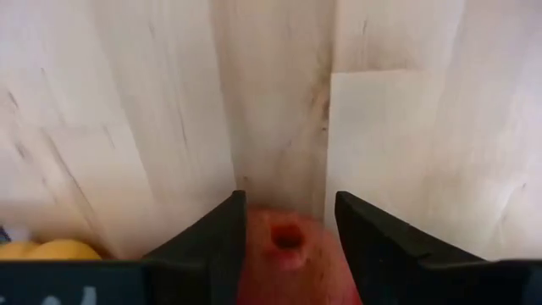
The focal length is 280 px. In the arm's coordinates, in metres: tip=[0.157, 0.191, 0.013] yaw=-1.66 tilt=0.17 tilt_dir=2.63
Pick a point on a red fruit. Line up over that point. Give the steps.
Red fruit: at (296, 271)
Going straight down, the gripper lands at: (295, 163)
Gap right in the picture: about 0.003 m
Gap up in the picture: about -0.052 m
Picture right, in the arm's axes = (cos(yaw), sin(yaw)) = (cos(-1.66), sin(-1.66)) = (-0.089, -0.996)
Picture up, in the arm's axes = (-sin(yaw), cos(yaw)) = (0.996, -0.089)
Move = gap right * picture right + gap up * picture up = 0.003 * (-0.089, -0.996) + (-0.052) * (0.996, -0.089) = (-0.052, 0.002) m
Goal = tip + move = (0.157, 0.191) + (-0.052, 0.002) = (0.105, 0.193) m
Length of the move = sqrt((-0.052)^2 + 0.002^2) = 0.052 m
Lined up already (within 0.02 m)? 0.052 >= 0.02, so no
